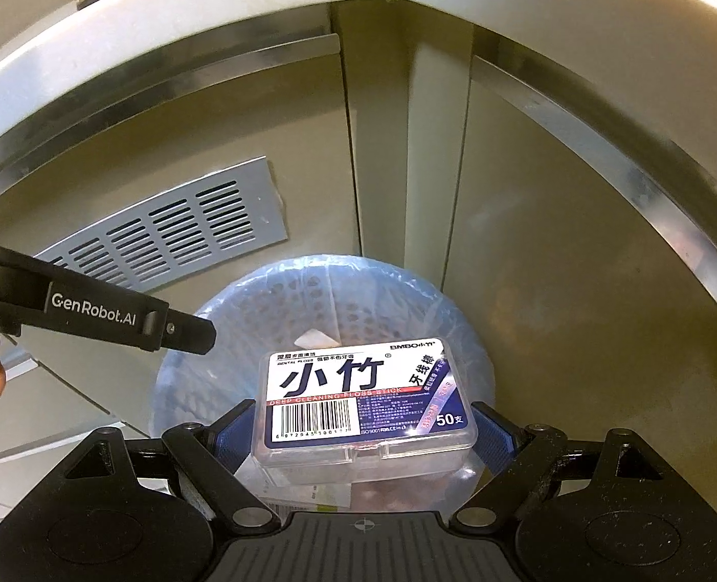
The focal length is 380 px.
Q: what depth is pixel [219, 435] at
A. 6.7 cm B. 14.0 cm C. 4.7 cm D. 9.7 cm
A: D
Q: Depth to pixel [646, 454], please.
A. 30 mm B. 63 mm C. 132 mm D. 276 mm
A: B
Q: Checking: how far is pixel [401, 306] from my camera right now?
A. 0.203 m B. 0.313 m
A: B
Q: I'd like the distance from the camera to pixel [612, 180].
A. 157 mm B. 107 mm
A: B
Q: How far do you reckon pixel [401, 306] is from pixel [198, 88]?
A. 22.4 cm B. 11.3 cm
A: A
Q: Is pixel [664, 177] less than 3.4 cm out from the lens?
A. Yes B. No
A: B
